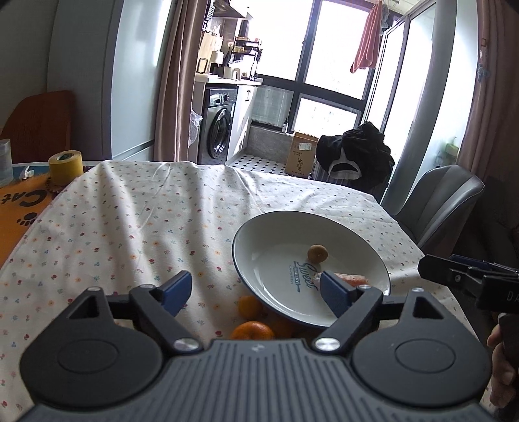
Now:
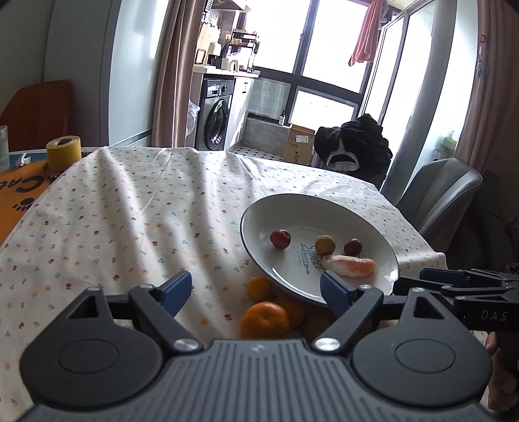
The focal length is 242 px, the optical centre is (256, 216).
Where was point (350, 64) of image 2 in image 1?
[352, 71]
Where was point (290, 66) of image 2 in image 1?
[292, 73]
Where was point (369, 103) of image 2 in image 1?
[372, 110]
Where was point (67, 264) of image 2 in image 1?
[69, 280]
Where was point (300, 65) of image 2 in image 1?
[303, 72]
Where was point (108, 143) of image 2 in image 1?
[110, 154]
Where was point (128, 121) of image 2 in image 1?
[131, 132]
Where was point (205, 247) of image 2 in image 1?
[199, 266]
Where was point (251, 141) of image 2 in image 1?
[254, 149]
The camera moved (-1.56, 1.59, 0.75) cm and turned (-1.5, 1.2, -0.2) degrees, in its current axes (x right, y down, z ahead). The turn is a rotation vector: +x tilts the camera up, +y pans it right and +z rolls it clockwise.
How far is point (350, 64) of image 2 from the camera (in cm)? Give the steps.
Match in image 1: (352, 71)
Lens distortion: too large to triangulate
Depth: about 184.6 cm
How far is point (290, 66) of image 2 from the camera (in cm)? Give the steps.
Match in image 1: (292, 73)
Lens distortion: too large to triangulate
Depth: about 243.2 cm
